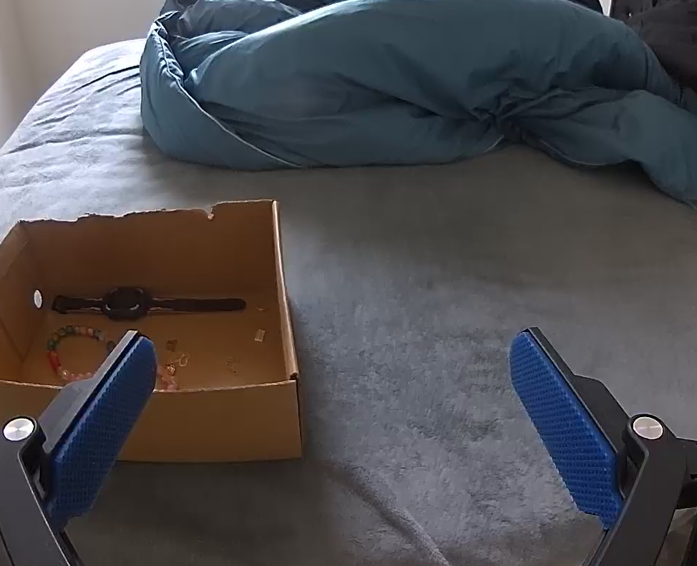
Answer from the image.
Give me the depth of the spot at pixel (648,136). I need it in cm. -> ~59.2 centimetres
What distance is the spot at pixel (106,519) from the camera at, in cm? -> ~27.0 centimetres
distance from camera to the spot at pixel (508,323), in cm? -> ~44.0 centimetres
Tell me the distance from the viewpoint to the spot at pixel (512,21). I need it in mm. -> ~559 millimetres
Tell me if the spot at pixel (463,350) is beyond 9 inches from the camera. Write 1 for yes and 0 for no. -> 1
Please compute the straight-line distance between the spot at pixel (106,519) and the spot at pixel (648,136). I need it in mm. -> ~878 millimetres
